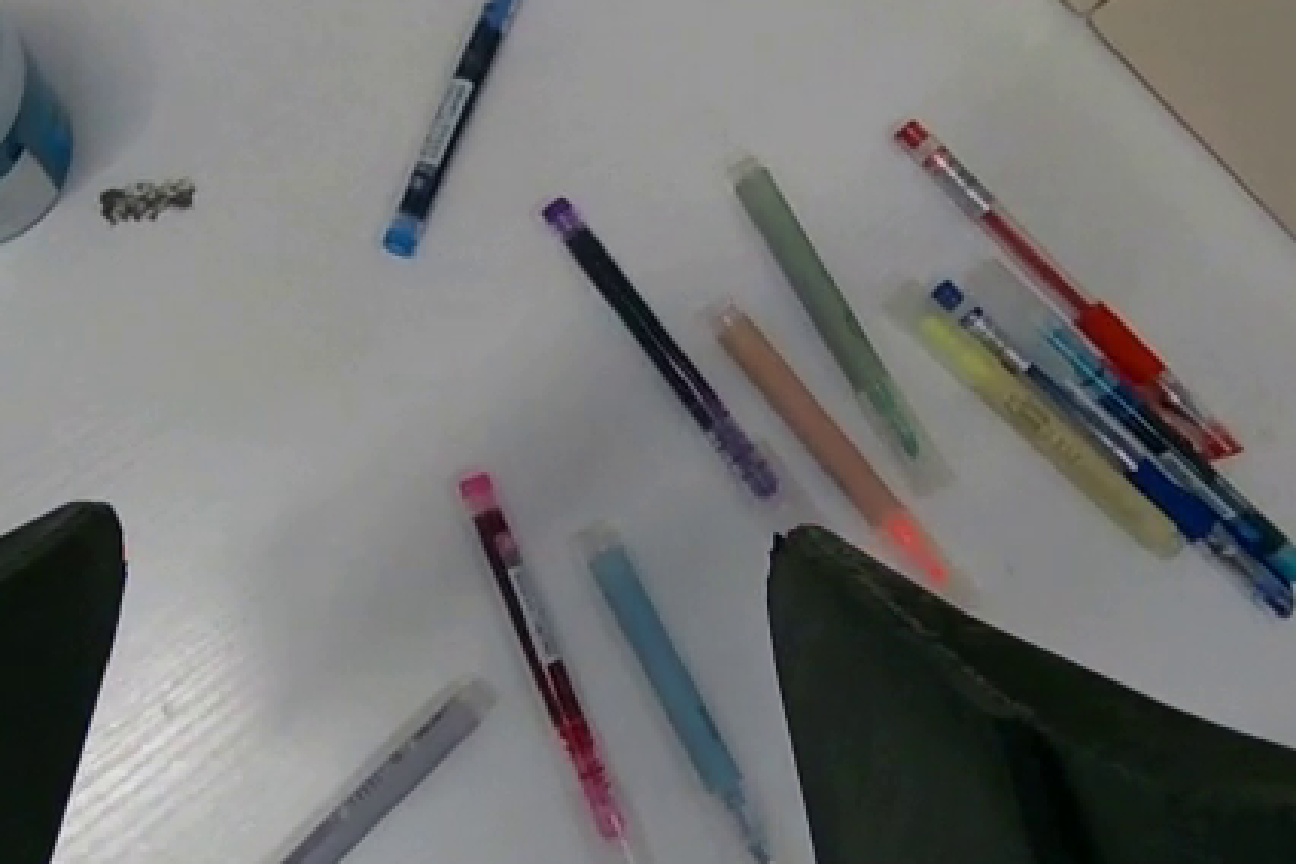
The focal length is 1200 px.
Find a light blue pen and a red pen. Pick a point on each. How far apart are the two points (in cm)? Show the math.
Light blue pen: pixel (603, 552), depth ≈ 35.6 cm
Red pen: pixel (1099, 324), depth ≈ 37.8 cm
Gap across the image ≈ 17.5 cm
Depth gap = 37.8 - 35.6 = 2.2 cm
Straight-line distance = sqrt(gap across the image^2 + depth gap^2) = sqrt(17.5^2 + 2.2^2) = 17.6 cm
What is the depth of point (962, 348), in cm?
37.4
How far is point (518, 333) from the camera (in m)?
0.367
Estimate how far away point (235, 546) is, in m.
0.350
